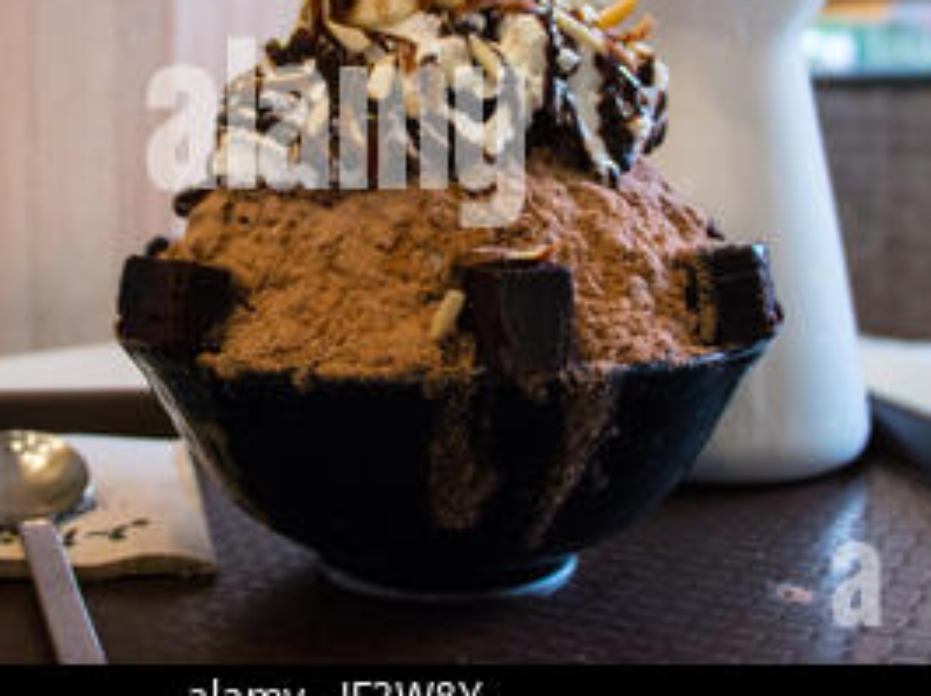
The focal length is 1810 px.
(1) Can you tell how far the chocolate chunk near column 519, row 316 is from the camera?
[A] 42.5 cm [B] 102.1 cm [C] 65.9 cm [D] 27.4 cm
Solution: [A] 42.5 cm
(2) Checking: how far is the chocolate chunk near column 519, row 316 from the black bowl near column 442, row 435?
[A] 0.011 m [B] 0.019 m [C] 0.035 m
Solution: [C] 0.035 m
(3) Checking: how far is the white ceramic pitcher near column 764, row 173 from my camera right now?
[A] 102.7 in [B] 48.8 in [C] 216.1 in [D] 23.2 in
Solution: [D] 23.2 in
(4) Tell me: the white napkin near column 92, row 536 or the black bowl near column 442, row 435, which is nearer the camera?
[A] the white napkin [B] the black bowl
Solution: [B] the black bowl
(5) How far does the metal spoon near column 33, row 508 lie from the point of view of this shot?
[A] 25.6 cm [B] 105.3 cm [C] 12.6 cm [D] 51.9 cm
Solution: [D] 51.9 cm
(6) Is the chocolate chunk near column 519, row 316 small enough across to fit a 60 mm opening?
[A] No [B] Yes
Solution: [B] Yes
